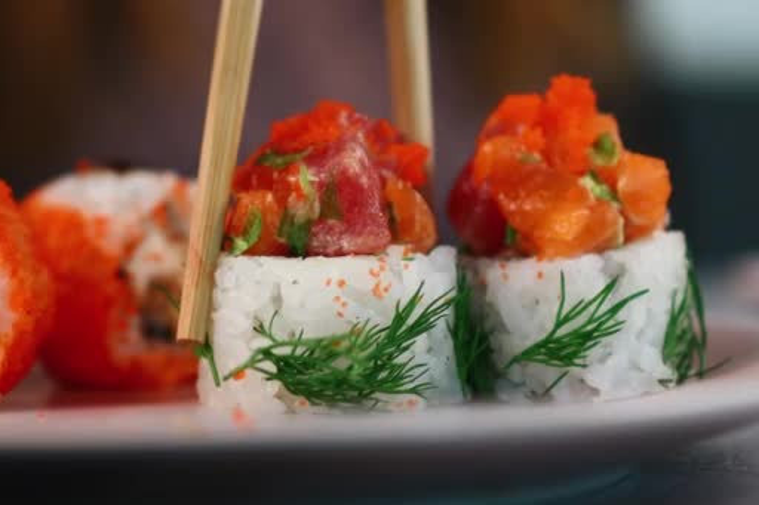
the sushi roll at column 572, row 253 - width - 37 mm
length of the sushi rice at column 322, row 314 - 39 mm
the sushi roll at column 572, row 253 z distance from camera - 260 mm
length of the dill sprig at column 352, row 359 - 37 mm
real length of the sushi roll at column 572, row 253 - 53 mm
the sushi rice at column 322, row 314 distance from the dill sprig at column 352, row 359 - 10 mm
